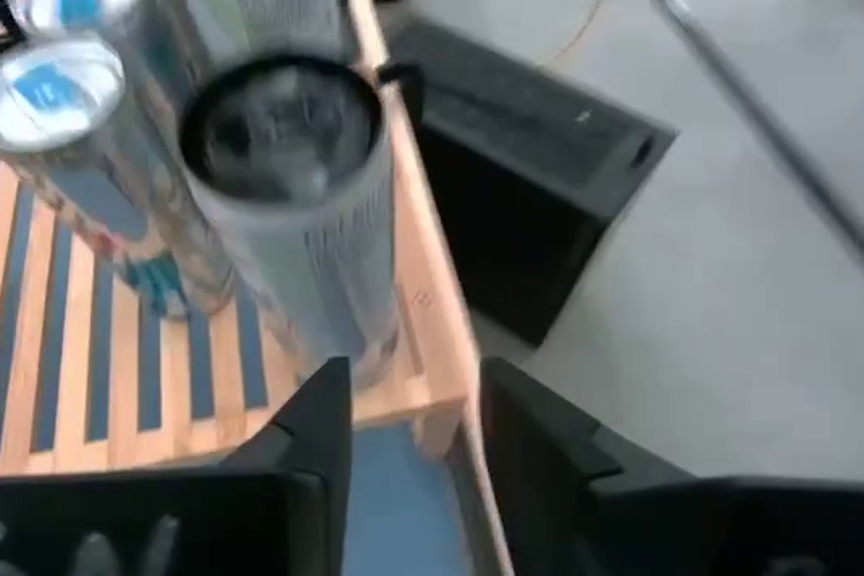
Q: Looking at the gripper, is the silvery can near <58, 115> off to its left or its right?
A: left
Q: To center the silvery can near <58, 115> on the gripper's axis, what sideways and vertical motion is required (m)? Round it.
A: left by 0.11; up by 0.05
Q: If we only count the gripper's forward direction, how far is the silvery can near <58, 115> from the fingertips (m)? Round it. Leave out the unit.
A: 0.09
